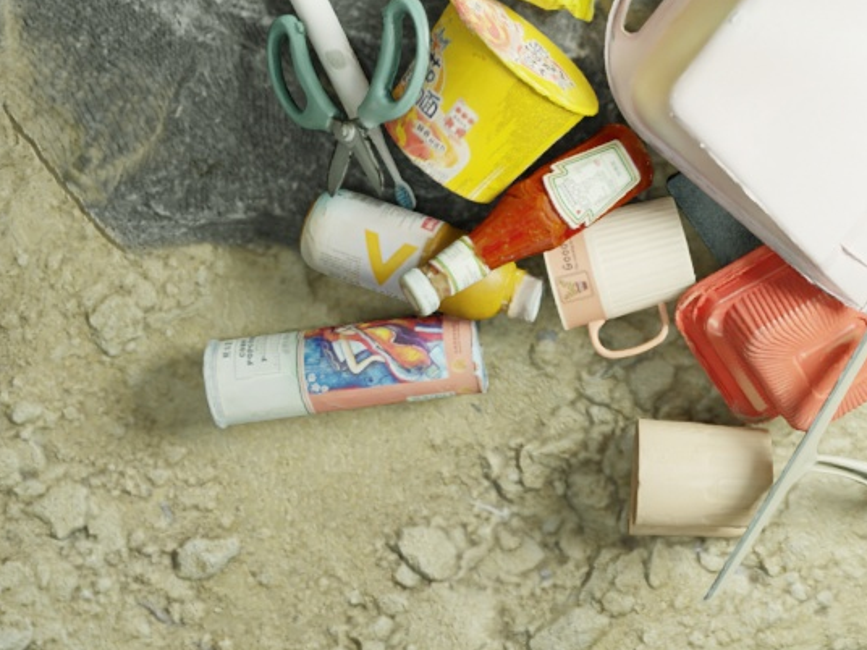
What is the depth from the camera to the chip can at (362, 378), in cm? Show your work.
Edge pixels: (203, 385), (481, 349)
True size across the line of sight ≈ 22.1 cm
Size in the image = √((481 − 203)² + (385 − 349)²) = 280 px
Focal length ≈ 1480 px
Depth = focal length × true size ÷ size in the image = 1480 × 22.1 ÷ 280 = 116.8 cm
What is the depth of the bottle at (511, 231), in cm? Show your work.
Edge pixels: (405, 296), (643, 145)
True size across the line of sight ≈ 20.6 cm
Size in the image = √((643 − 405)² + (296 − 145)²) = 282 px
Depth = focal length × true size ÷ size in the image = 1480 × 20.6 ÷ 282 = 108.1 cm
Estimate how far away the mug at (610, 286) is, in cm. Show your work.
Edge pixels: (555, 307), (692, 261)
True size across the line of sight ≈ 11.1 cm
Size in the image = √((692 − 555)² + (307 − 261)²) = 145 px
Depth = focal length × true size ÷ size in the image = 1480 × 11.1 ÷ 145 = 113.3 cm
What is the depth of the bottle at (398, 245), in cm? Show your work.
Edge pixels: (303, 223), (540, 299)
True size across the line of sight ≈ 19.0 cm
Size in the image = √((540 − 303)² + (299 − 223)²) = 249 px
Depth = focal length × true size ÷ size in the image = 1480 × 19.0 ÷ 249 = 112.9 cm
